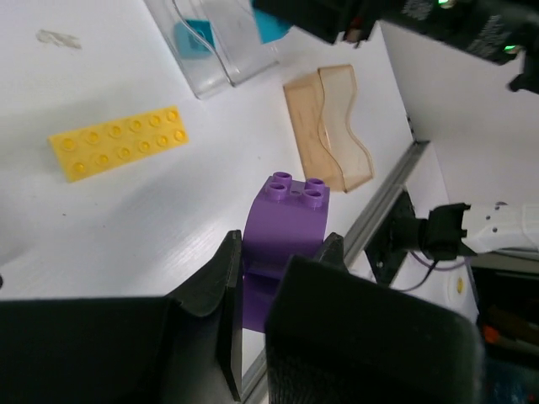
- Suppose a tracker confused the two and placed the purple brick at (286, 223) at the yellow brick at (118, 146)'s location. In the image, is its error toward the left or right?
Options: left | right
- left
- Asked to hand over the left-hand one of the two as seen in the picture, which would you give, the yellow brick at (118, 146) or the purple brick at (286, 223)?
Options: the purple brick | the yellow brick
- the yellow brick
